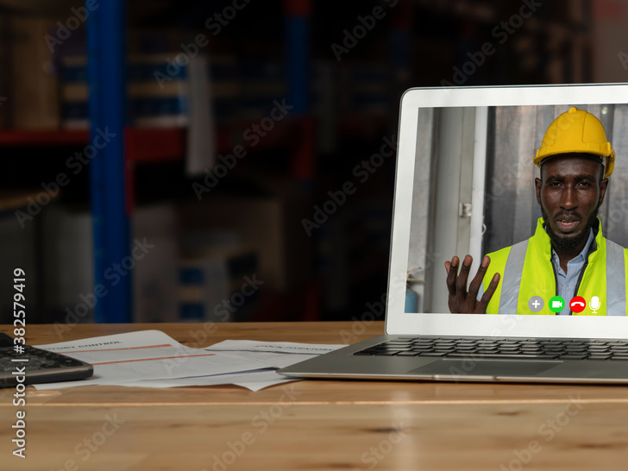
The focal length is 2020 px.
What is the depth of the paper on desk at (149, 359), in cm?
169.5
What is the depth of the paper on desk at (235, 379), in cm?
160.7
